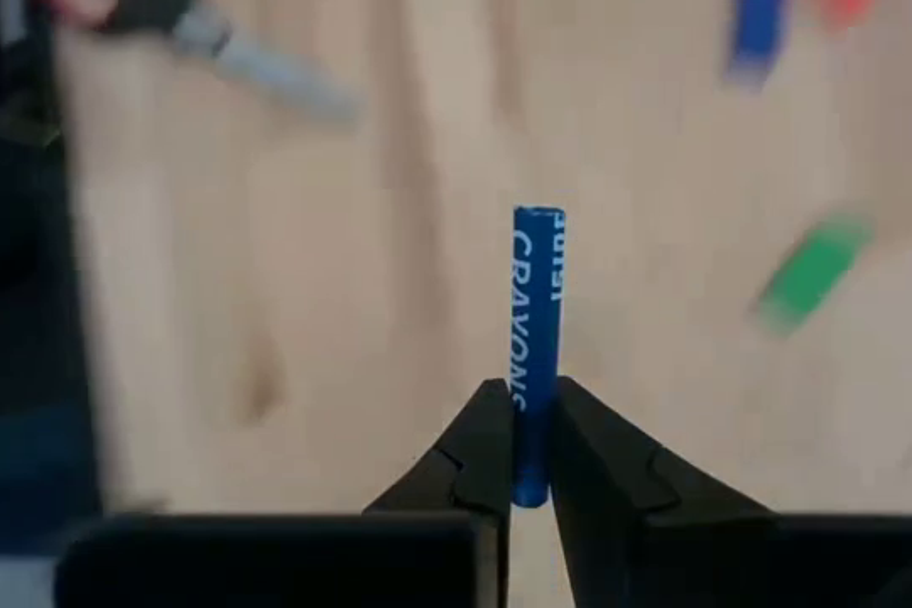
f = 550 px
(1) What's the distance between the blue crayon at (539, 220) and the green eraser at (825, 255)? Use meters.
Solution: 0.223
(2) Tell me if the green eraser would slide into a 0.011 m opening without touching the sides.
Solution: No
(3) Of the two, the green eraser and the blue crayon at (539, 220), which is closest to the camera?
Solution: blue crayon
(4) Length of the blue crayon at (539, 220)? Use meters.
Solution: 0.051
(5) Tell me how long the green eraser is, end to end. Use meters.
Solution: 0.062
